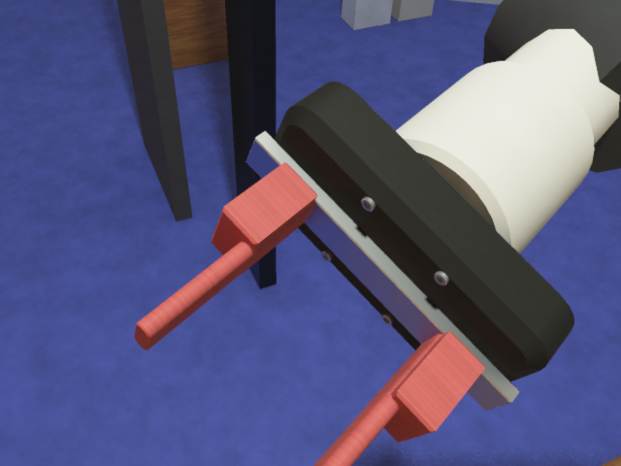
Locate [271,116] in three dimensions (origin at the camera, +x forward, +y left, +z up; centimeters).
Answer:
(105.6, 6.7, 20.0)

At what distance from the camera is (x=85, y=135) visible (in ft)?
5.702

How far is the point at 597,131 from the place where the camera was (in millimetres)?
265

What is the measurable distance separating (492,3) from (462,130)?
2470 mm

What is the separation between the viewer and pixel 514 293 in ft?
0.650

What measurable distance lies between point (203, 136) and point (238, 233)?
1.604 m

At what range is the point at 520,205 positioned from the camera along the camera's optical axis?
0.216 meters

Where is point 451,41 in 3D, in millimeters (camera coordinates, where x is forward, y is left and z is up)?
(2209, -504, 684)

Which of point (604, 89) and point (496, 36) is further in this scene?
point (496, 36)

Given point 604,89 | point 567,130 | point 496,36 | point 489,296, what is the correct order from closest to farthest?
1. point 489,296
2. point 567,130
3. point 604,89
4. point 496,36

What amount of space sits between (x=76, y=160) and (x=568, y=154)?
5.269ft

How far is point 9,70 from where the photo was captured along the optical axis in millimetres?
1963

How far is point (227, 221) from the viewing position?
20.1 centimetres

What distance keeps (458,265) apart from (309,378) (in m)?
1.052

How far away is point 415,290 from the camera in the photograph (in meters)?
0.213

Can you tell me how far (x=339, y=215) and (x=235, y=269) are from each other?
0.141 feet

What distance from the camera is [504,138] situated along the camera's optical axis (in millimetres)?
220

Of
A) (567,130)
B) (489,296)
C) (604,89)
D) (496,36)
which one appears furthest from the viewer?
(496,36)

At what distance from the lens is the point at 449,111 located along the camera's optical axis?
0.755 feet

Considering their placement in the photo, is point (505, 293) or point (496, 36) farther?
point (496, 36)

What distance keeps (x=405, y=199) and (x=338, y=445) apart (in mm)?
79

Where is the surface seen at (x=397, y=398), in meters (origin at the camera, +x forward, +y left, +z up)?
(0.190, -0.027, -0.051)

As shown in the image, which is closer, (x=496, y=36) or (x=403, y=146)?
(x=403, y=146)
